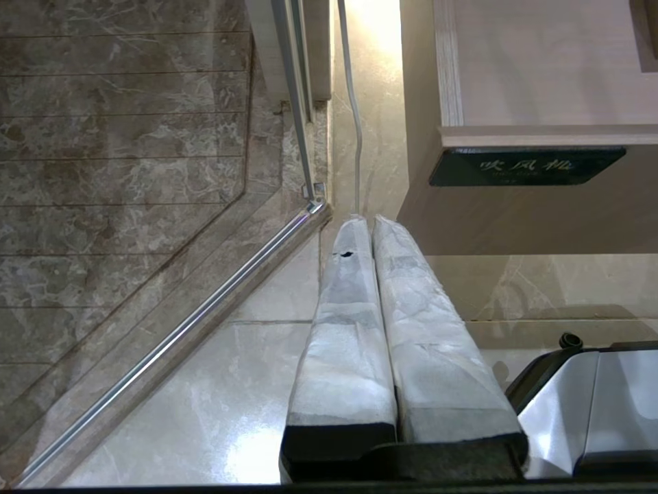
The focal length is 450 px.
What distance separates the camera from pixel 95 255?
2.195 ft

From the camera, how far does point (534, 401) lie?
0.403 meters

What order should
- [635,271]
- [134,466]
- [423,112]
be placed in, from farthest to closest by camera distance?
[635,271]
[134,466]
[423,112]

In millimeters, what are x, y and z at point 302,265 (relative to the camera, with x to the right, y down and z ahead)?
(-43, 29, 686)

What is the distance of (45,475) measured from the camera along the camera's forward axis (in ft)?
1.879

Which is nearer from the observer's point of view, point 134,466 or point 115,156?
point 134,466

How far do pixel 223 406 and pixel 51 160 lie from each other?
1.585ft

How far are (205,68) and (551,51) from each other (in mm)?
546

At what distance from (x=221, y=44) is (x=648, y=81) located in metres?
0.637

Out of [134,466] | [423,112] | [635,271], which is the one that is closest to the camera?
[423,112]

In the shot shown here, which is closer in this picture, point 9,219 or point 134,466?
point 134,466

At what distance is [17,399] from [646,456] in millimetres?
761

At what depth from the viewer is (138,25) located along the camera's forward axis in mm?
795

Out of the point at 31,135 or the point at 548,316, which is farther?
the point at 31,135

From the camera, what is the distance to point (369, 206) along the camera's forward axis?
711 millimetres

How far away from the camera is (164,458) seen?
60.8 centimetres

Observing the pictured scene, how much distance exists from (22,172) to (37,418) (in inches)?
15.02

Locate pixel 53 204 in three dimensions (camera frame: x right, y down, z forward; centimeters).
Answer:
(-43.3, -6.7, 69.4)

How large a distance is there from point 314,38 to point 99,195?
411 mm

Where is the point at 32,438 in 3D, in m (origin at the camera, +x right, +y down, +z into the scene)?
(-0.403, 0.260, 0.594)

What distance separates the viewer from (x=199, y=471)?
604mm

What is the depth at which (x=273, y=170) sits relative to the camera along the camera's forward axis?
72.0 cm

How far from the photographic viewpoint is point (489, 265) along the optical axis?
2.236 ft
